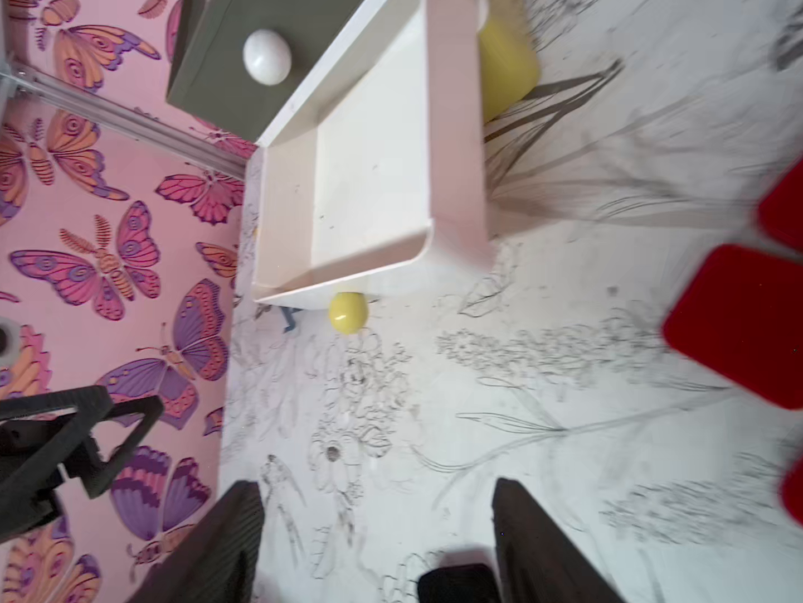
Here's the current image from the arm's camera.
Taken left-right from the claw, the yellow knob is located two centimetres left.
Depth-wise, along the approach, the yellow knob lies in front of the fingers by sixteen centimetres.
